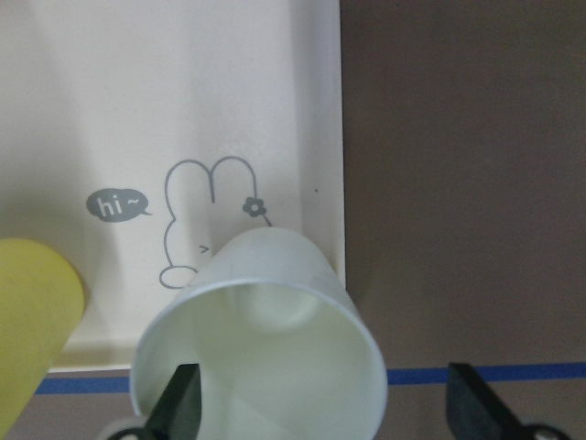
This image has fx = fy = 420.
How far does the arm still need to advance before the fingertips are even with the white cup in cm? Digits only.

5.7

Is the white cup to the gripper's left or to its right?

left

